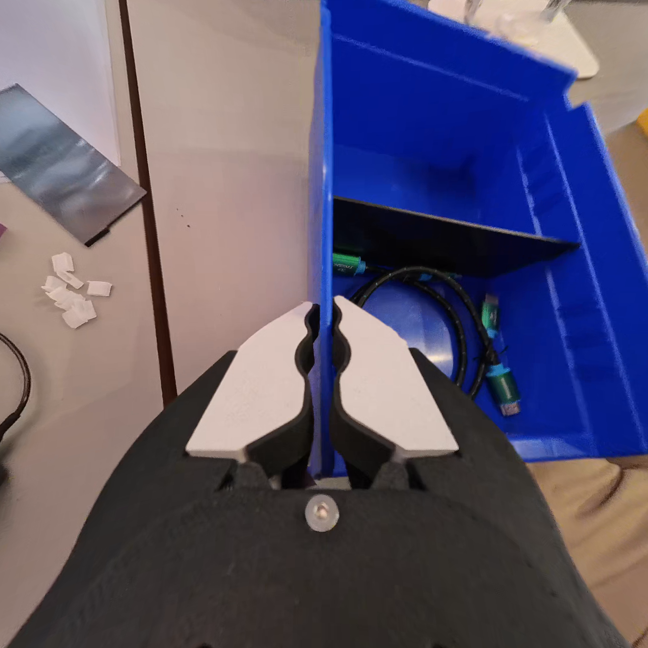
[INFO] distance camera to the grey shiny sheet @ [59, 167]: 25.7 centimeters
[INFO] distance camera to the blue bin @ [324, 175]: 13.1 centimeters
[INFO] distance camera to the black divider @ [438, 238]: 19.4 centimeters
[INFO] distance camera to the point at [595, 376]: 17.8 centimeters
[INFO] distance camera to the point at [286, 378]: 8.2 centimeters
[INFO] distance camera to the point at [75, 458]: 19.9 centimeters
